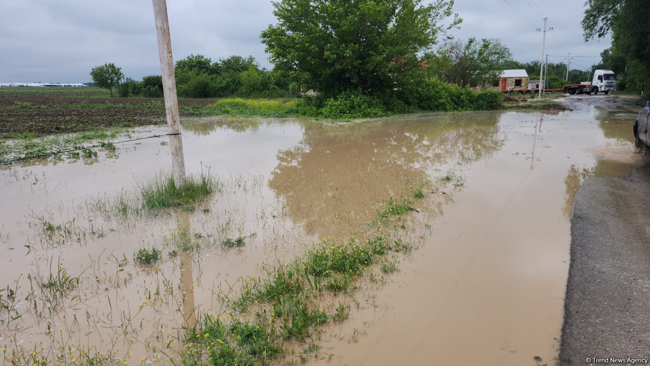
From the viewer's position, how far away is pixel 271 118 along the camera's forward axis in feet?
79.8

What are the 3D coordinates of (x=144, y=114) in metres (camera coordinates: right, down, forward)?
(-12.41, -4.70, 25.19)

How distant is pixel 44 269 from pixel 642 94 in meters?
42.9

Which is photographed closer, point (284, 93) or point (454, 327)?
point (454, 327)

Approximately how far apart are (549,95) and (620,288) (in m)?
55.0

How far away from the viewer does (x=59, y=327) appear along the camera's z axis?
11.1ft

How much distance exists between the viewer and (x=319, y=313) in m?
3.36

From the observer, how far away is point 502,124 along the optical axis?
742 inches

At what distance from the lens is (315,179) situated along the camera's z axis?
28.4ft

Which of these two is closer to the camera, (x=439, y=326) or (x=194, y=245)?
(x=439, y=326)

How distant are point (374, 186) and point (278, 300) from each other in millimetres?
4651

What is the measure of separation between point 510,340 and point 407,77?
72.7 ft

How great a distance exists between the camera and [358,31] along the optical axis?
21766 mm

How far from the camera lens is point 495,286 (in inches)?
151

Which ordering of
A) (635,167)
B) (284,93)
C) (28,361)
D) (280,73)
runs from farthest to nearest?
1. (284,93)
2. (280,73)
3. (635,167)
4. (28,361)

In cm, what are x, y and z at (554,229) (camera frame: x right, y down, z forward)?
(329, 67, 524)

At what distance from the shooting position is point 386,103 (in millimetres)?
25219

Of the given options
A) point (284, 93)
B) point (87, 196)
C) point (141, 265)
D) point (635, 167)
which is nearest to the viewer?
point (141, 265)

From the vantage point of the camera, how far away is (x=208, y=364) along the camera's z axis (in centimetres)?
279

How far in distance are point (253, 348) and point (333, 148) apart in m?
10.1

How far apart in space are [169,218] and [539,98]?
45.7m

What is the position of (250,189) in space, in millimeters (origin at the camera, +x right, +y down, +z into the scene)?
(-1596, 136, 7891)

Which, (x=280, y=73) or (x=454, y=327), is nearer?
(x=454, y=327)
